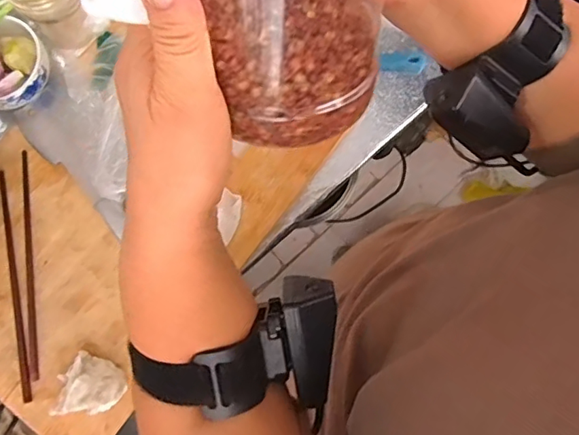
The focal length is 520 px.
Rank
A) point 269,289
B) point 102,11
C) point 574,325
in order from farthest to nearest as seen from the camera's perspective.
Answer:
1. point 269,289
2. point 574,325
3. point 102,11

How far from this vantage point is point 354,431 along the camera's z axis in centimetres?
30.4

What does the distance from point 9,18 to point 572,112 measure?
0.578 metres

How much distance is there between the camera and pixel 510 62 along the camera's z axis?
11.78 inches

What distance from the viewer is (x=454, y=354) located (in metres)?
0.279

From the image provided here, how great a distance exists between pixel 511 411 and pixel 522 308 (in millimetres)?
59

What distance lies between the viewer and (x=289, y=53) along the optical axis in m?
0.227

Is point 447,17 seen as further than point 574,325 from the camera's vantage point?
Yes

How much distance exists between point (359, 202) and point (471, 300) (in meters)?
1.118

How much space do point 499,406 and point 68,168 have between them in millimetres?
495

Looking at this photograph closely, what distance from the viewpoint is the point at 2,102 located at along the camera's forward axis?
22.20 inches

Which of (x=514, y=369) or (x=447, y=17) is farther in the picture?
(x=447, y=17)

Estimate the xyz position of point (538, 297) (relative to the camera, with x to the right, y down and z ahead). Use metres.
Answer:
(0.125, 0.040, 0.267)

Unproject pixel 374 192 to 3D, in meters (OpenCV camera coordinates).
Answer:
(0.232, -0.069, 1.418)

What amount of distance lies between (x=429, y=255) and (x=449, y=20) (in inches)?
6.13

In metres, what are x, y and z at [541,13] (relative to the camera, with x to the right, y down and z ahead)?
(0.142, -0.115, 0.289)

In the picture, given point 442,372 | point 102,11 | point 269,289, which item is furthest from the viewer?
point 269,289

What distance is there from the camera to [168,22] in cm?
19.3

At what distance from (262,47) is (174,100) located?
4.9 centimetres

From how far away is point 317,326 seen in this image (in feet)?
0.964

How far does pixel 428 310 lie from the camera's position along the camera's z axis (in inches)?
13.04

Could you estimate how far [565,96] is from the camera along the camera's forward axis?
310 millimetres

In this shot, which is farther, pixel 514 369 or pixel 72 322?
pixel 72 322
